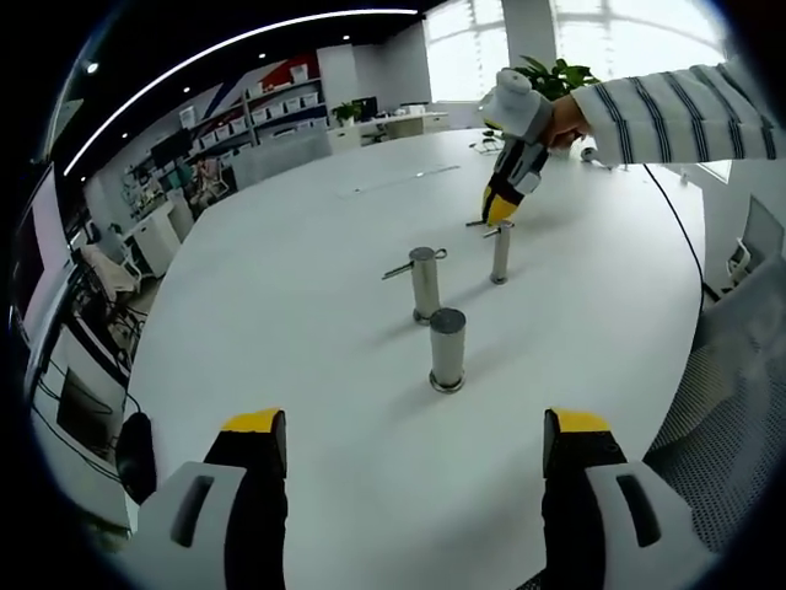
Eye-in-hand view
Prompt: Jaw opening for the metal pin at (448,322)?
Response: 0.02 m

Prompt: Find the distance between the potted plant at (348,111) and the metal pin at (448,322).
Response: 3.48 m

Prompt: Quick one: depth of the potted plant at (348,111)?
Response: 2.56 m

